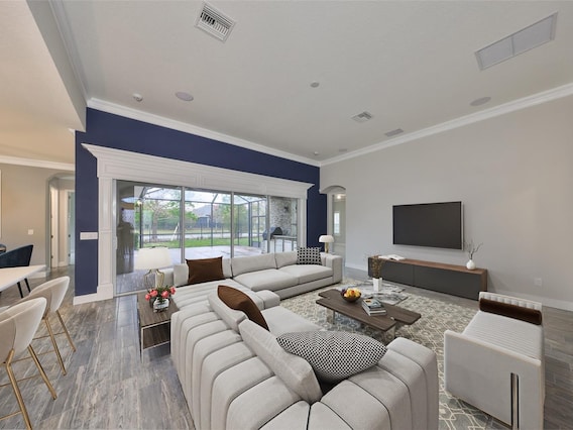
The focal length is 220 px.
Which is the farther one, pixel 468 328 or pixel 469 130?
pixel 469 130

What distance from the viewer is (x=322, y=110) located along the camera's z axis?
12.6 feet

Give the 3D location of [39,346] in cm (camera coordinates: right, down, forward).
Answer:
(-261, 140, 236)

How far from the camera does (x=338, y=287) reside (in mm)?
4168

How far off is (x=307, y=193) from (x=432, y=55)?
177 inches

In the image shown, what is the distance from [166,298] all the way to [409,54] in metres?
3.90

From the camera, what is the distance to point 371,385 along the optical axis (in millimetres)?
994

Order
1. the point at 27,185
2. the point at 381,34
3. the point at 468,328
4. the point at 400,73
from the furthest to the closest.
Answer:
the point at 27,185 > the point at 400,73 > the point at 381,34 > the point at 468,328

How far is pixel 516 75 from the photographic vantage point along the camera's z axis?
2856 mm

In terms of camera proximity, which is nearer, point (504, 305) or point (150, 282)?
point (504, 305)

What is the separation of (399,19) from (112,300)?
545cm

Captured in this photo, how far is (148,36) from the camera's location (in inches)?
91.4

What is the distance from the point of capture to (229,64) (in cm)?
270

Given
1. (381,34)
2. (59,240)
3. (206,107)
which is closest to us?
(381,34)

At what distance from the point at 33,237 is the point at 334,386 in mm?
7801

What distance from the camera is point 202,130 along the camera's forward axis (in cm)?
463

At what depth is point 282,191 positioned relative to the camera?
6.10 meters

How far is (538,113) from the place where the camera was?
3345mm

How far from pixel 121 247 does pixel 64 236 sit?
4.29m

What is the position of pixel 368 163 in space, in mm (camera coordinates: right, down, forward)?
(2190, -1377, 5695)

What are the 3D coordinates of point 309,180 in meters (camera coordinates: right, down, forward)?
(0.73, -1.09, 6.78)

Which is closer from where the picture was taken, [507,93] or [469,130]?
[507,93]

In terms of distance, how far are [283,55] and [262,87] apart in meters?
0.72
